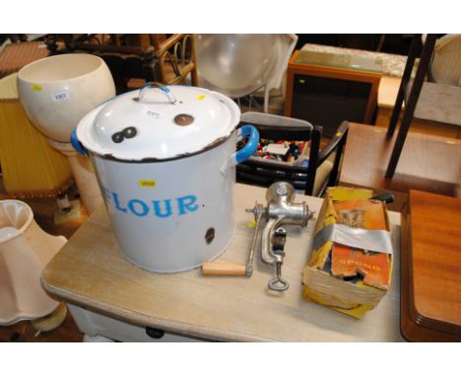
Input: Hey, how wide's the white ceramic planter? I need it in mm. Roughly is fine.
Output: Roughly 249 mm.
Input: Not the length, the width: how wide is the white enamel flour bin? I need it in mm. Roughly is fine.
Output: 359 mm
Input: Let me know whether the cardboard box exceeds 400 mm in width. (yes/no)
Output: No.
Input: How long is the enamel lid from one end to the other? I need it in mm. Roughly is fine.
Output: Approximately 308 mm.
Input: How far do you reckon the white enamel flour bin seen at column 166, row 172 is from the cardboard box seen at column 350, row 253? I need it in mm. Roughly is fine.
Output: 380 mm or so.
